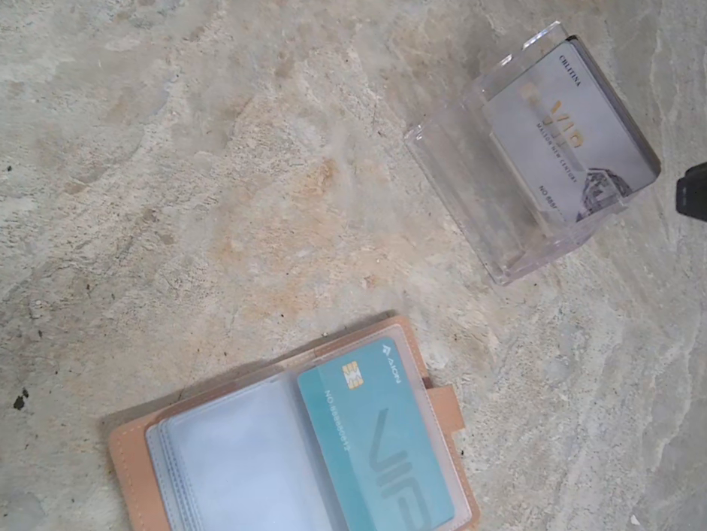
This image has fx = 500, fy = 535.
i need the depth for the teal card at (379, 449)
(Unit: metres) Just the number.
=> 0.234
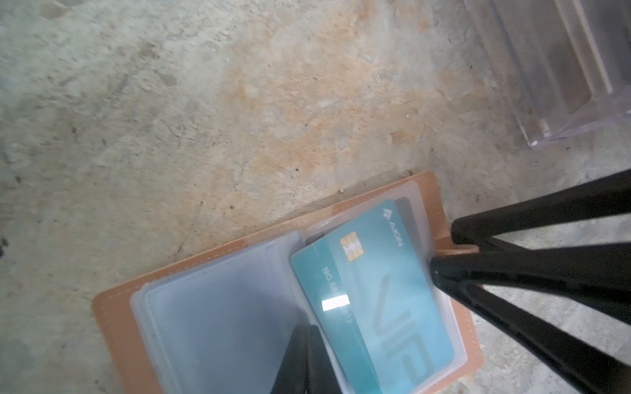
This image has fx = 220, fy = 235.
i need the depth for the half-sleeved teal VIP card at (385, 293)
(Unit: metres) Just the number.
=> 0.104
